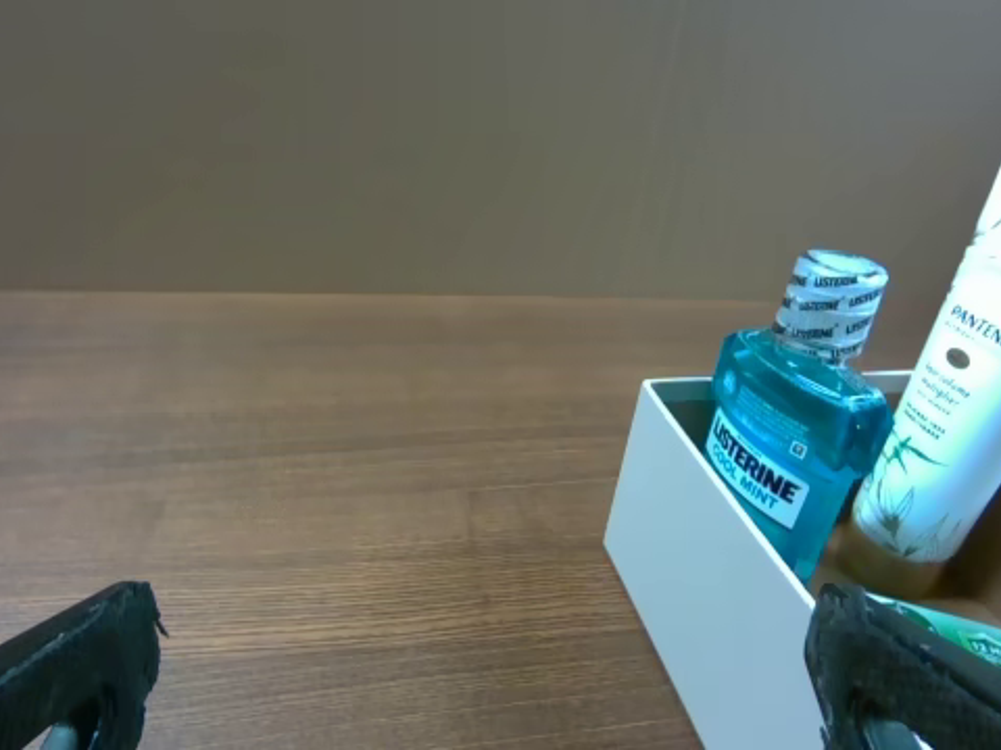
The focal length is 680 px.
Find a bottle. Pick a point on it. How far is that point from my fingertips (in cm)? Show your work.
Where the fingertips would meet: pixel (479, 616), depth: about 9.5 cm
Bottle: pixel (799, 430), depth: about 25.5 cm
Ahead = object depth - fingertip depth = 25.5 - 9.5 = 16.0 cm
Right of the fingertips: about 11.9 cm
Down from the fingertips: about -1.4 cm
Total distance = sqrt(ahead^2 + right^2 + down^2) = sqrt(16.0^2 + 11.9^2 + (-1.4)^2) = 20.0 cm
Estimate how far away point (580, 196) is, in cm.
59.3
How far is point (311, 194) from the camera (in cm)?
55.6
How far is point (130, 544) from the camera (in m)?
0.330
